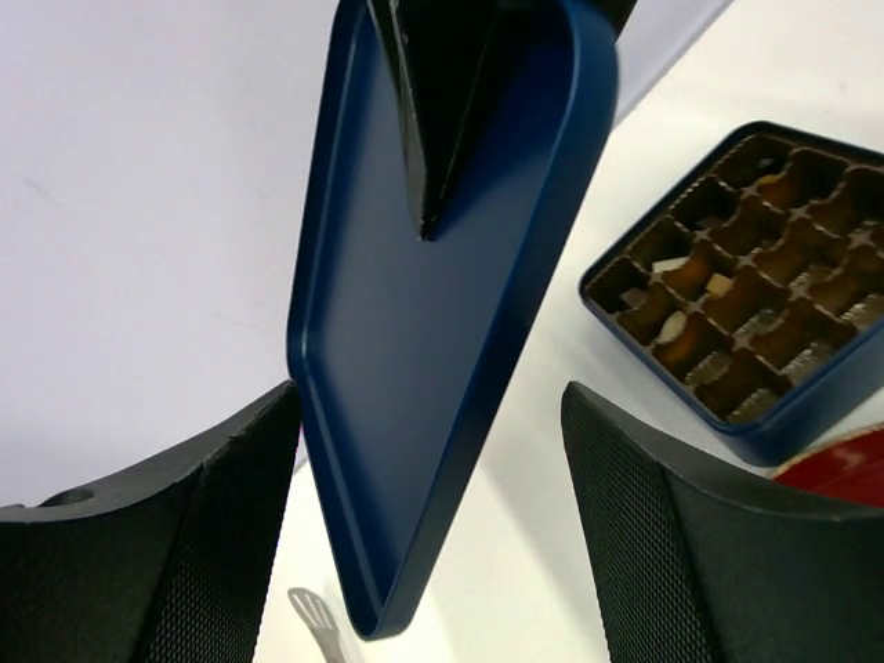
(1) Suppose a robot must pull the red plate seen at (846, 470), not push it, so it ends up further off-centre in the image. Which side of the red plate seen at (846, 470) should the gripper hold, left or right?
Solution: Right
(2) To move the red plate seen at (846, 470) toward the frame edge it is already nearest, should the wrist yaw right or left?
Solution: Left
